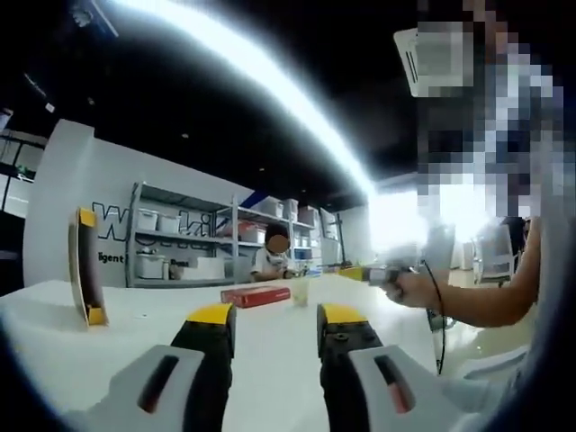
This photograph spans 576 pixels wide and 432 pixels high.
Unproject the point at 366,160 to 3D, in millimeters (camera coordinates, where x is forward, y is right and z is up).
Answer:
(3454, 1685, 1173)

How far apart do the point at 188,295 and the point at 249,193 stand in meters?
3.632

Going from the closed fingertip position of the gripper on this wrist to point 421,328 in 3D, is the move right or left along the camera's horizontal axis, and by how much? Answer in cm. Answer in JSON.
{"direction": "right", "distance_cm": 24.8}

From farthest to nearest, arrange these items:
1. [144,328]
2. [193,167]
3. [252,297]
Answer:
1. [193,167]
2. [252,297]
3. [144,328]

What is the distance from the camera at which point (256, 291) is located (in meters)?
0.682

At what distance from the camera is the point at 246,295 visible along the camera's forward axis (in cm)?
60.9

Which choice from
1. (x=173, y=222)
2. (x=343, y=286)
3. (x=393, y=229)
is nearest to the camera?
(x=343, y=286)

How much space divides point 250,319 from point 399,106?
295.1cm

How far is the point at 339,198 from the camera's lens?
5.167m

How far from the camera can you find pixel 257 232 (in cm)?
331.5

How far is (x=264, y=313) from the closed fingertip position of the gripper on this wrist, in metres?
0.465

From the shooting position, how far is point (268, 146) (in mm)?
3023

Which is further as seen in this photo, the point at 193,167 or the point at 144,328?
the point at 193,167

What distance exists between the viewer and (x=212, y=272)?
2547 mm

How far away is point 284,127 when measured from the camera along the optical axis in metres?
2.606

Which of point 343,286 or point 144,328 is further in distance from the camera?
point 343,286

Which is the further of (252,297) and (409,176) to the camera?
(409,176)

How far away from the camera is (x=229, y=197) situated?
12.238ft

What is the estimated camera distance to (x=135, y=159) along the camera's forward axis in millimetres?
2229

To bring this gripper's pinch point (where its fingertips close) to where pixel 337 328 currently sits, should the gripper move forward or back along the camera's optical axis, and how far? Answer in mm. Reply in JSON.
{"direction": "back", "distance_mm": 44}

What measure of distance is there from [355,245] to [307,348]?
188.20 inches

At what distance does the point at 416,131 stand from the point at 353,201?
9.044ft

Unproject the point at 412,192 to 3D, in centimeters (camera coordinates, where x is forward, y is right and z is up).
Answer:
(390.5, 321.5, 66.4)

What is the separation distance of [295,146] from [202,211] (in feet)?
6.547

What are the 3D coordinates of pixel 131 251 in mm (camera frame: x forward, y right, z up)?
(1691, -1767, -381)

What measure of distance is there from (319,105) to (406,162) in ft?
8.171

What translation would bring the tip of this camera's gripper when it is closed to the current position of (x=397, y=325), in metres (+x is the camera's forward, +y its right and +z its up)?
(0.155, 0.226, -0.157)
